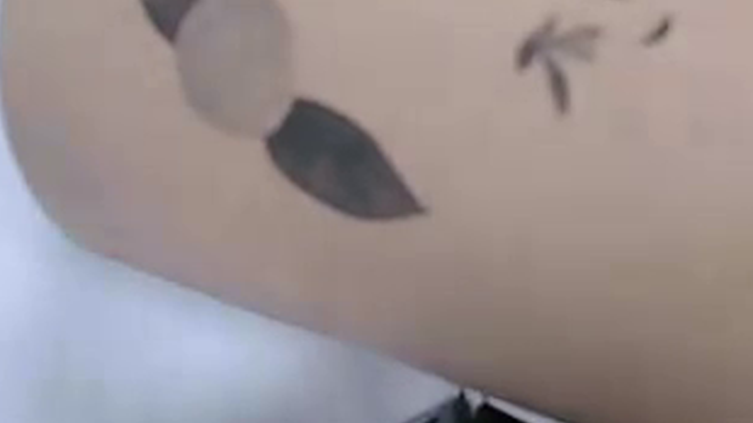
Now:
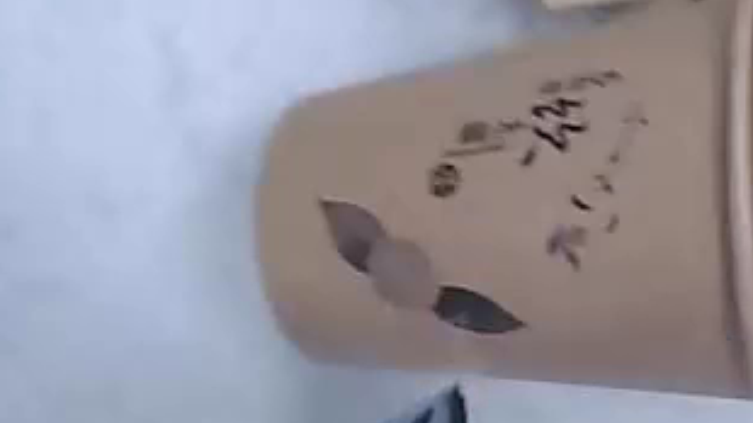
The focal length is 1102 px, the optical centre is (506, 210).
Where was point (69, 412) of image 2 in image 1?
out of view
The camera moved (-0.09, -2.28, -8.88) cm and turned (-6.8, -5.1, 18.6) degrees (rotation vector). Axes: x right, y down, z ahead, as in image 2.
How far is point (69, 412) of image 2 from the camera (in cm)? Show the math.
Same point in image 1: out of view, so can't triangulate
Estimated depth ≈ 24.7 cm
